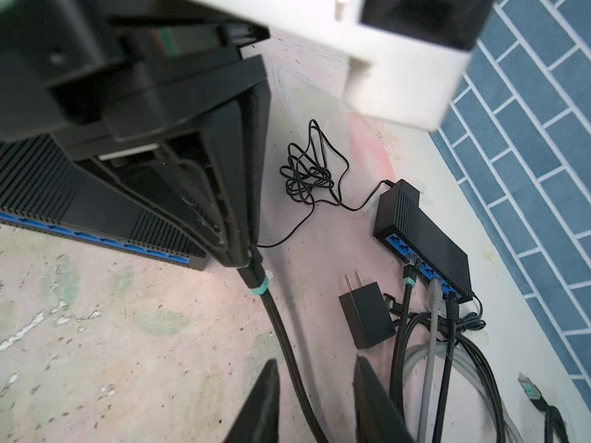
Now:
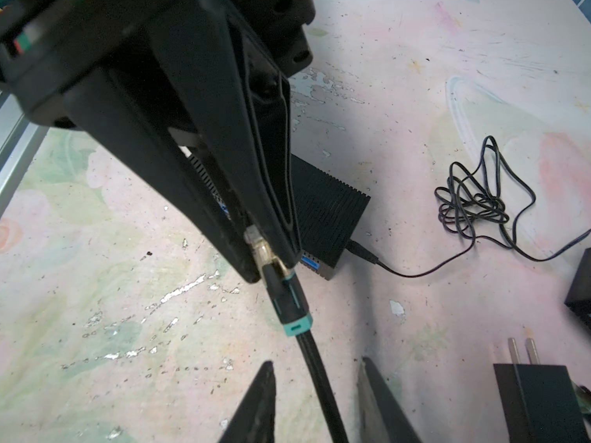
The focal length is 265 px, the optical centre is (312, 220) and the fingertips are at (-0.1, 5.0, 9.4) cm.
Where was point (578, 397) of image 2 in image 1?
[385, 300]
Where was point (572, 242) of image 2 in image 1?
[372, 192]
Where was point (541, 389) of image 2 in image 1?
[365, 302]
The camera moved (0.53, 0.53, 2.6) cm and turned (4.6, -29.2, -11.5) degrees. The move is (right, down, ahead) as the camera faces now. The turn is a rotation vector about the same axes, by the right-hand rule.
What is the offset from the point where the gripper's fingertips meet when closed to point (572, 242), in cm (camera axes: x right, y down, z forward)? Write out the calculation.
In image 1: (372, 192)
Lens distortion: small, but non-square pixels can throw off triangulation
Estimated depth ~ 22.8 cm
Right of the camera ~ 22.4 cm
Down from the camera ~ 1.7 cm
From the fingertips = (right, down, depth) - fingertips = (22.4, 1.7, 22.8) - (-0.1, 5.0, 9.4) = (22.5, -3.3, 13.4) cm
Is that point where the fingertips would close? no
